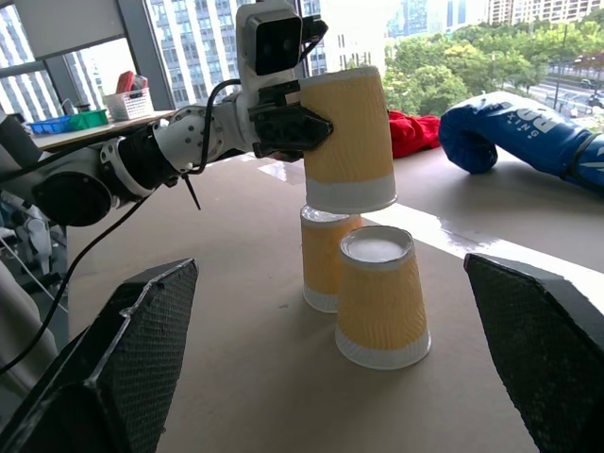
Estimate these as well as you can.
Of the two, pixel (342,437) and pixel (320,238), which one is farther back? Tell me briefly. Looks like pixel (320,238).
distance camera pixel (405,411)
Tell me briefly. About 22.3cm.
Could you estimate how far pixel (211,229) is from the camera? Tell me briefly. Around 53.0cm.
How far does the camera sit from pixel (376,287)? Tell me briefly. 24.8cm.
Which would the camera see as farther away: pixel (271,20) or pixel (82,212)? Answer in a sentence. Pixel (82,212) is further.
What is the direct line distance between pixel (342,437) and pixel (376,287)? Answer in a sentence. It comes to 9.3cm.
